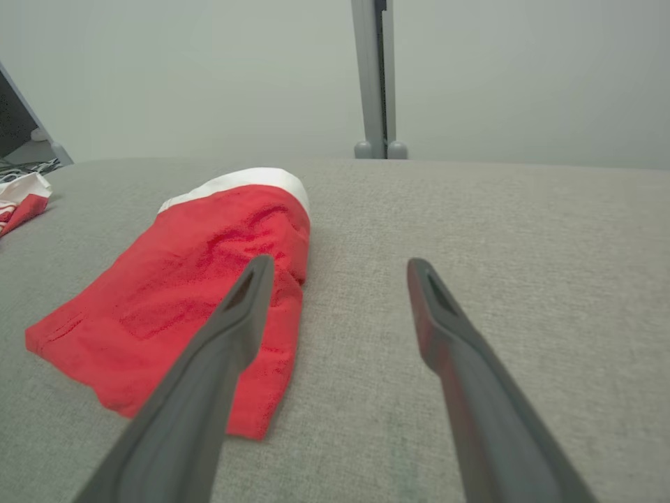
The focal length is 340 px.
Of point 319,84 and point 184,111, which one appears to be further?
point 184,111

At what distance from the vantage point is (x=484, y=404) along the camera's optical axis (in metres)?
0.065

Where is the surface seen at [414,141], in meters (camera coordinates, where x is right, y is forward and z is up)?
(0.154, 0.656, 0.216)

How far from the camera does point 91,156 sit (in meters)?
1.005

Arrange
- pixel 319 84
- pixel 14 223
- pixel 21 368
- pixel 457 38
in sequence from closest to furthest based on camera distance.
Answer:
pixel 21 368
pixel 14 223
pixel 457 38
pixel 319 84

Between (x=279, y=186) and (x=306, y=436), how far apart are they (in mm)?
151

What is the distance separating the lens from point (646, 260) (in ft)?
0.721

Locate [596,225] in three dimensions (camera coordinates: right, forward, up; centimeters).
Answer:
(20.2, 25.2, 2.0)

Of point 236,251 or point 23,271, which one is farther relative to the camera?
point 23,271

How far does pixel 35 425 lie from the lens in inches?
7.94

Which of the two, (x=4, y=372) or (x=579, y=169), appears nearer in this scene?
(x=4, y=372)

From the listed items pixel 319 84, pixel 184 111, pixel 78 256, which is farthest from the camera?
pixel 184 111

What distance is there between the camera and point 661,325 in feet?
0.602

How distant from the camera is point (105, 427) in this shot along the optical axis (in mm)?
194

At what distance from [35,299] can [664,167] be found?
865mm

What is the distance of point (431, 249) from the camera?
0.253m

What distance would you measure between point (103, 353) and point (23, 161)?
193.3 cm

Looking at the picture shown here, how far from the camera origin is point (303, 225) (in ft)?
0.774

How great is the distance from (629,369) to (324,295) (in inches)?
6.99

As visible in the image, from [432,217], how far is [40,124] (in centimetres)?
123.2

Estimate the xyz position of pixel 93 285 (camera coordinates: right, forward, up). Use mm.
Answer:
(-162, 226, -23)

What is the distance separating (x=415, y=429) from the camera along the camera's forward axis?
6.56 inches

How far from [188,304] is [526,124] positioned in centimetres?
60.7
